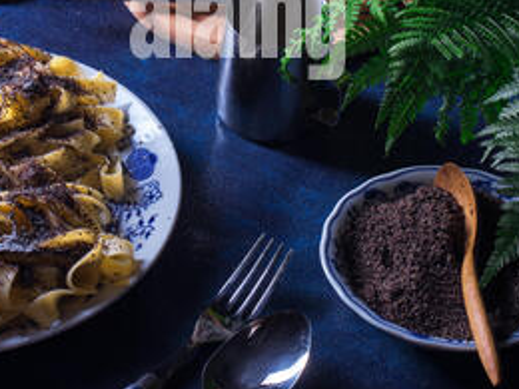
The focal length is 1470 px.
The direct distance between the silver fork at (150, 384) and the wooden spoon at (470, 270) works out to 16 cm.
